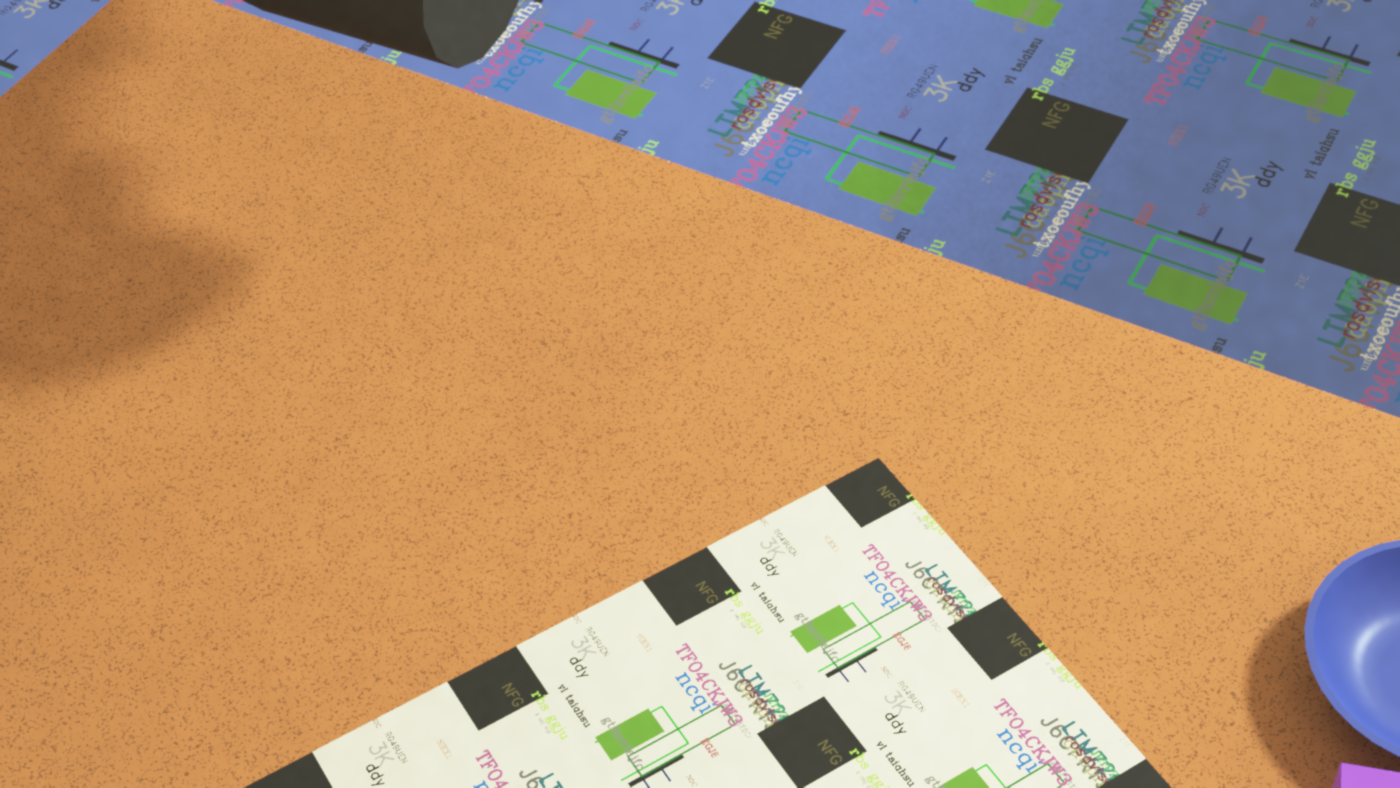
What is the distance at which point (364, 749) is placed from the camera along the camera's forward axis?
0.755 metres

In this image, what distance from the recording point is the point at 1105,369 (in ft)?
2.816

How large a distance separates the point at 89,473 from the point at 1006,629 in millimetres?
370

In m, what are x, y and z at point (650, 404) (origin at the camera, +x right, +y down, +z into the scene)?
(-0.020, 0.004, 0.857)

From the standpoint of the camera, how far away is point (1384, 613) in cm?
76.7

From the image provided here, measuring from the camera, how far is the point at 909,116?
208.8 centimetres

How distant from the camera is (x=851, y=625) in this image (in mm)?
781

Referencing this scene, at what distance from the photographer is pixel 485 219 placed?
36.75 inches

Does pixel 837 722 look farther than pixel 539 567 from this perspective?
No

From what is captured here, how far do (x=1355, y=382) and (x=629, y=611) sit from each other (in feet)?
3.957

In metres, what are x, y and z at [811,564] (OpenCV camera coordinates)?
(0.042, 0.065, 0.800)

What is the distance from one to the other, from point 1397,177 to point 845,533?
4.465 feet

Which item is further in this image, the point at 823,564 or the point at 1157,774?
the point at 823,564

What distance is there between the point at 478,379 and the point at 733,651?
173 mm

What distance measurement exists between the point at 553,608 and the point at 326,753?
10.0 cm

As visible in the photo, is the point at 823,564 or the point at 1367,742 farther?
the point at 823,564

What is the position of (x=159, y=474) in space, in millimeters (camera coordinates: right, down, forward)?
(-217, 32, 845)

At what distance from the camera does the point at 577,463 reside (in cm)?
83.8

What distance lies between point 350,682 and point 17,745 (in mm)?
121

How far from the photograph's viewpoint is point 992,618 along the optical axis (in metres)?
0.780

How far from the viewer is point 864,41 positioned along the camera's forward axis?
2.167m
